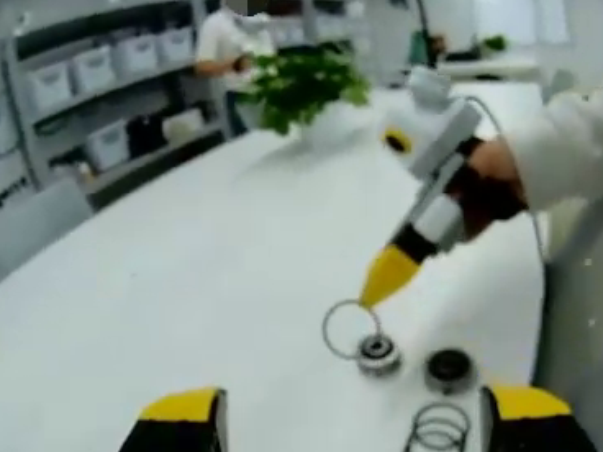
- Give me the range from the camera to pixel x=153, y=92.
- About 2.63 m
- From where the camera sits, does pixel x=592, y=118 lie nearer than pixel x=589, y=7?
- Yep
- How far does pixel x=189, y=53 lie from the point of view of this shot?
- About 2.20 m
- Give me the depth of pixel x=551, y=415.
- About 0.07 m
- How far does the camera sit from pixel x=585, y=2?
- About 2.72 m
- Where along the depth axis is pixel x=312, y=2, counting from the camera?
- About 3.16 m
